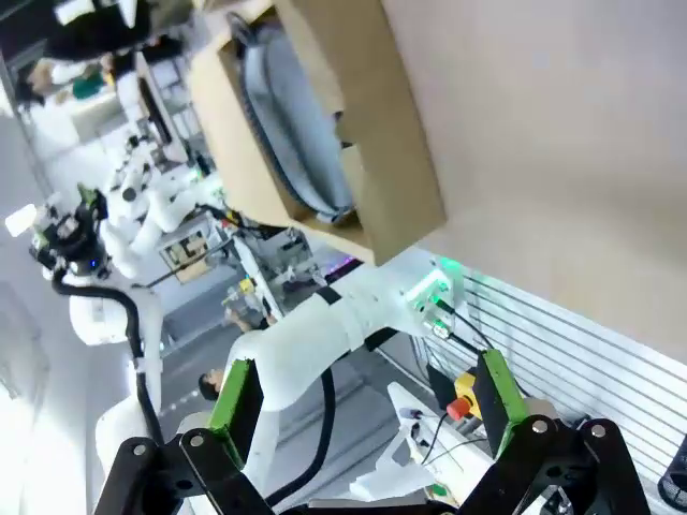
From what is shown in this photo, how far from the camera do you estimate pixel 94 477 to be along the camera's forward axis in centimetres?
210.6

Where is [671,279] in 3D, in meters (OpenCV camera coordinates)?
(0.199, 0.009, 0.178)

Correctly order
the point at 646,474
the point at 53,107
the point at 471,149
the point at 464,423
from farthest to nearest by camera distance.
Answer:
the point at 53,107
the point at 464,423
the point at 646,474
the point at 471,149

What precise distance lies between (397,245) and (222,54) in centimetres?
28.1

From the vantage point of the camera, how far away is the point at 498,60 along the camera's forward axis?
21.0 cm

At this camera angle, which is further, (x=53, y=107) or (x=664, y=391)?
(x=53, y=107)

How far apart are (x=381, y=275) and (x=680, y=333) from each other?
0.471 metres

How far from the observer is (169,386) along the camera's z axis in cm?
427.1

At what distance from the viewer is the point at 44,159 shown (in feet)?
13.447

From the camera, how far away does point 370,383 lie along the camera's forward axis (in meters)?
3.565

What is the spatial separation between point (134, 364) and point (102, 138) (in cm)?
527.3

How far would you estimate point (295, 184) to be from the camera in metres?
0.380

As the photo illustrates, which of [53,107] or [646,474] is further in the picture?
[53,107]

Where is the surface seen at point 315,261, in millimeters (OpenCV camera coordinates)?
(-169, -24, 2326)

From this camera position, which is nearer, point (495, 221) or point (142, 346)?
point (495, 221)

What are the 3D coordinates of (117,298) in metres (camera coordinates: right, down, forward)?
(-0.380, 0.056, 0.583)

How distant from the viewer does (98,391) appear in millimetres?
3063

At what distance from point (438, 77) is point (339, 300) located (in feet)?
1.322

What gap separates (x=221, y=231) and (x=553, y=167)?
251.2 cm

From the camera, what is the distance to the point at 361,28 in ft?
0.842

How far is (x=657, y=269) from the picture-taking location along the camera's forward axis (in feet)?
0.607

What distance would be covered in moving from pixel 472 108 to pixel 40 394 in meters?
3.041

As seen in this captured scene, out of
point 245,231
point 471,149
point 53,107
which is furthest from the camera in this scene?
point 53,107
